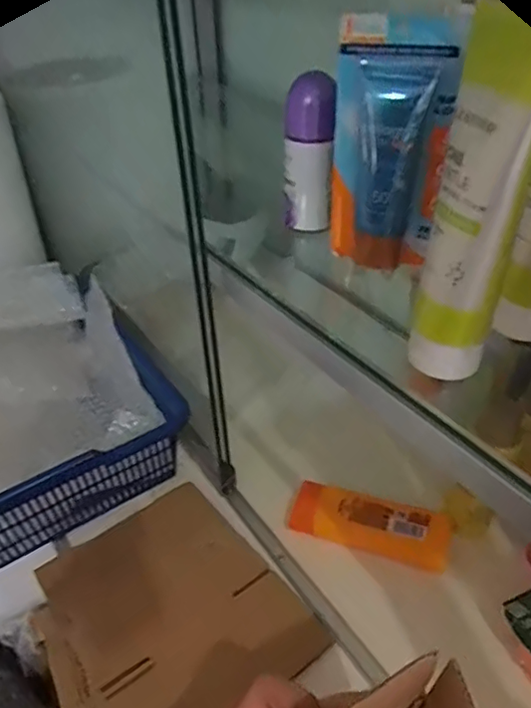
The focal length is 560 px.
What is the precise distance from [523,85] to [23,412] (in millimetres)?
527

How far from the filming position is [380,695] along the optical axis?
24.6 centimetres

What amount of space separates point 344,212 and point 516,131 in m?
0.171

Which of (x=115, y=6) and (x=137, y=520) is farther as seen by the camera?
(x=115, y=6)

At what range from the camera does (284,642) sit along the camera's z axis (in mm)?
428

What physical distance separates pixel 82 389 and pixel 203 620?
291mm

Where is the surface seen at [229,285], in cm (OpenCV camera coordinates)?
(-4.2, -8.1, 66.5)

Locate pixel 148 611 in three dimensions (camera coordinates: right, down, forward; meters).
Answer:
(-0.092, 0.205, 0.435)

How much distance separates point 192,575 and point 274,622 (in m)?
0.077

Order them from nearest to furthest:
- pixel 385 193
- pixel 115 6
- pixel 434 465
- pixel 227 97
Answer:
pixel 385 193 → pixel 434 465 → pixel 115 6 → pixel 227 97

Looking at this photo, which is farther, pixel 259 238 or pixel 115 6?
pixel 259 238

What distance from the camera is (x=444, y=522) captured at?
1.605 ft

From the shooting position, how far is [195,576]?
1.503 ft

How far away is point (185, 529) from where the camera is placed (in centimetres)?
48.5

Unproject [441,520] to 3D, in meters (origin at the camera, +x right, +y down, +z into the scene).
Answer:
(0.157, 0.148, 0.492)

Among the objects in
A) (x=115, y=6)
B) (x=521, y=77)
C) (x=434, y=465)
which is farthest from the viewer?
(x=115, y=6)

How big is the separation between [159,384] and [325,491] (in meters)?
0.192

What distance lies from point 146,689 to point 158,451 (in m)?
0.189

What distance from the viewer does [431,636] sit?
0.423 meters

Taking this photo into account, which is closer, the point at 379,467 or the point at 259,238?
the point at 379,467

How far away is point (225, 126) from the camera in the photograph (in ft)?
3.289

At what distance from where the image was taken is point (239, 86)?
38.72 inches

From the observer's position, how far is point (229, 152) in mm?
1020
